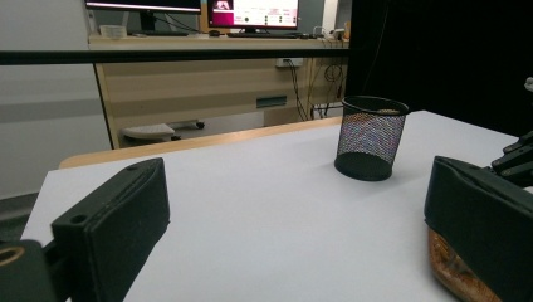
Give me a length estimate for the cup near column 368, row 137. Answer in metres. 0.125 metres.
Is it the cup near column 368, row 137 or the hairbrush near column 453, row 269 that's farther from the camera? I think the cup.
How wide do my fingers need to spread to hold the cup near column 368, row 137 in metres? That'd be about 0.076 metres.
